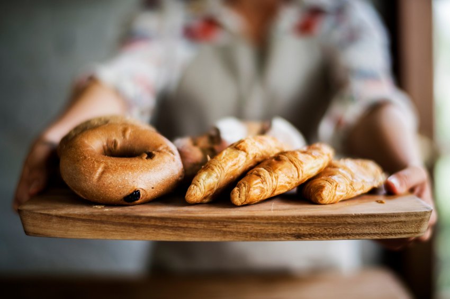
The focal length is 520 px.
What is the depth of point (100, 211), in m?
0.420
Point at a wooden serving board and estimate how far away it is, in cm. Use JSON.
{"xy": [225, 217], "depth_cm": 41.2}
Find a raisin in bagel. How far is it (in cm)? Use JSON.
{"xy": [119, 161], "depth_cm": 43.4}
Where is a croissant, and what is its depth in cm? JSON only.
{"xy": [231, 166], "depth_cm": 44.0}
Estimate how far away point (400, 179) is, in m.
0.480
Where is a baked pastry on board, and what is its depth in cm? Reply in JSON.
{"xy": [281, 173], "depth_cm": 43.4}
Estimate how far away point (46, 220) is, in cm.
42.3
